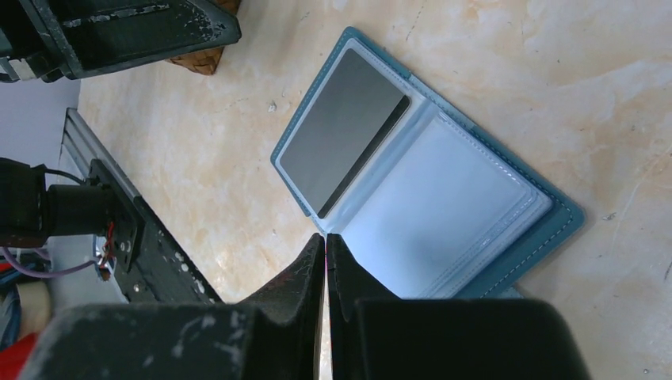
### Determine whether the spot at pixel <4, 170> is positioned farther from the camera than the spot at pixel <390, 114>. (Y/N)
Y

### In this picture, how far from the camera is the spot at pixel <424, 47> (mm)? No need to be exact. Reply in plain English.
Maybe 173 millimetres.

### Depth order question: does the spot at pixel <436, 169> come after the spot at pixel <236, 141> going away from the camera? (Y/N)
N

